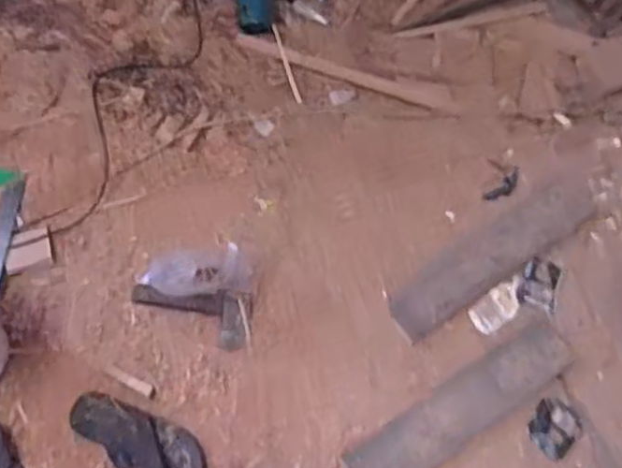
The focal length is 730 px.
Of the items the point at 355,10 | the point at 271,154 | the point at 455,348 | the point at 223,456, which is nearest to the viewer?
the point at 223,456

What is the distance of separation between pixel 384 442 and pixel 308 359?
0.754ft

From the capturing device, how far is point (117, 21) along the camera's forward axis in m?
1.900

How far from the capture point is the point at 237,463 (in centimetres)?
143.1

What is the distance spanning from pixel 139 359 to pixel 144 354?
1.5 cm

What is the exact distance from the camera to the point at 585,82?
197.8cm

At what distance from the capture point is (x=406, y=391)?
5.018 ft

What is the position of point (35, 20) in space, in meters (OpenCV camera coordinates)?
(-0.733, -0.568, 1.898)

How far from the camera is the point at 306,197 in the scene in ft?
5.647

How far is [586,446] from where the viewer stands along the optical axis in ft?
5.038

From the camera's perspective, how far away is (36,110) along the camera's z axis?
176.7 cm

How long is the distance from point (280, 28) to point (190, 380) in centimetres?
98.3

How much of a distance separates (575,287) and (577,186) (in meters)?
0.283

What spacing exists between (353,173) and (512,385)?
59.5 cm

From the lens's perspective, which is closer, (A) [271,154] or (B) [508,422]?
(B) [508,422]

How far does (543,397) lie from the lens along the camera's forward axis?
154.5cm

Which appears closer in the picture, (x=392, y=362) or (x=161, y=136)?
(x=392, y=362)

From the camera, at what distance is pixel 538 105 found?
1912 millimetres

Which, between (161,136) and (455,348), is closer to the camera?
(455,348)

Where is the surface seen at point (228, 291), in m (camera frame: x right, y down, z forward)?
(-0.175, 0.122, 1.533)

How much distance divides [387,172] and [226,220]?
15.83 inches

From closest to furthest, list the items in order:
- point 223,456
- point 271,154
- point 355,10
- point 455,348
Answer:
point 223,456
point 455,348
point 271,154
point 355,10

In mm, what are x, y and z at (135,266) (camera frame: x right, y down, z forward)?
(-394, 72, 1608)
